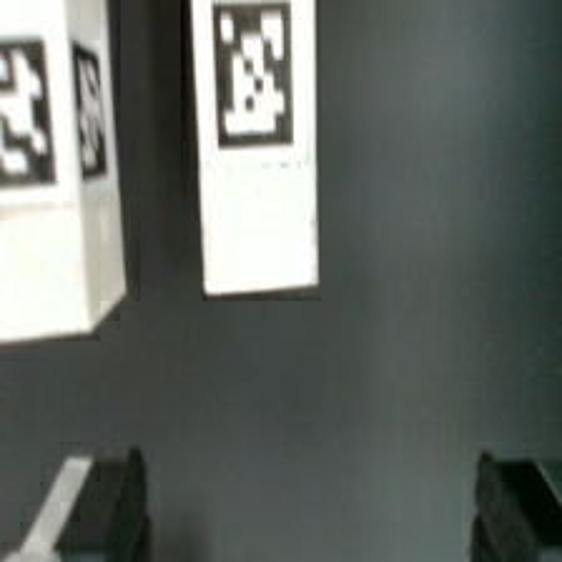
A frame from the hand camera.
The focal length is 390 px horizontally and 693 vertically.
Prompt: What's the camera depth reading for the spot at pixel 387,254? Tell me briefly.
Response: Maybe 0.141 m.

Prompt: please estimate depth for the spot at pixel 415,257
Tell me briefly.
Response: About 0.142 m.

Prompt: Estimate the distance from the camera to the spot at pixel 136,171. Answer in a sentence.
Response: I'd estimate 0.129 m.

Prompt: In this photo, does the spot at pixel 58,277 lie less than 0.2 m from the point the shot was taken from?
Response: Yes

